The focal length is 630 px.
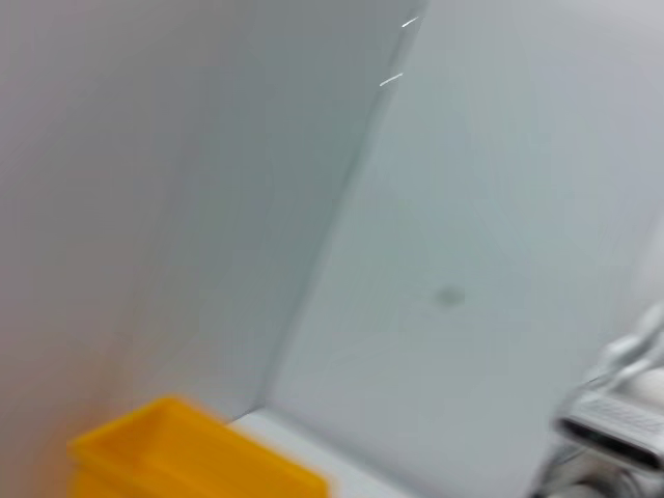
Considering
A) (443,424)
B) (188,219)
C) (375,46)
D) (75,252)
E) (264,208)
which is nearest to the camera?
(75,252)

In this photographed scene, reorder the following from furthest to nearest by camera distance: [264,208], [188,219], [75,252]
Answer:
[264,208] > [188,219] > [75,252]

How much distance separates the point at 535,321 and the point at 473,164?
227 millimetres

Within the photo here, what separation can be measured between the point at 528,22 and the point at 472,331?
41.4cm

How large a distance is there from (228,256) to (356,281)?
1.129 feet

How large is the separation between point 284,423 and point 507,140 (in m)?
0.50

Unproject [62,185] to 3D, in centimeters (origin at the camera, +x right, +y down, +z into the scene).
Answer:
(-17.1, -4.3, 41.5)

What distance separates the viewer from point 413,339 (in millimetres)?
917

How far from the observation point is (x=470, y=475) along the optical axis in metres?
0.90

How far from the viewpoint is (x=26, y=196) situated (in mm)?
394

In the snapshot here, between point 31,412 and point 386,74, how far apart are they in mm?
596

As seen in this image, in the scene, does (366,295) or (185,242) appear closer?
(185,242)

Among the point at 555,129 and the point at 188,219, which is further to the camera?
the point at 555,129

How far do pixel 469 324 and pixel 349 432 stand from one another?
0.24m

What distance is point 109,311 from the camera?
49.8cm

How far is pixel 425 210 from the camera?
0.89 meters

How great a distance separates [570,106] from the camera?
80.3cm

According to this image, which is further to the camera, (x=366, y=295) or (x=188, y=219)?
(x=366, y=295)

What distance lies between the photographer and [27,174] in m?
0.39

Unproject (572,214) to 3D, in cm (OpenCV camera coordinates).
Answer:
(31.7, -4.8, 81.8)

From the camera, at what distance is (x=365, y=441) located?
912 mm

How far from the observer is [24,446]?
0.47 metres

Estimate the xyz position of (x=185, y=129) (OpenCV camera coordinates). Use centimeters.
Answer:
(-11.0, -9.7, 49.9)
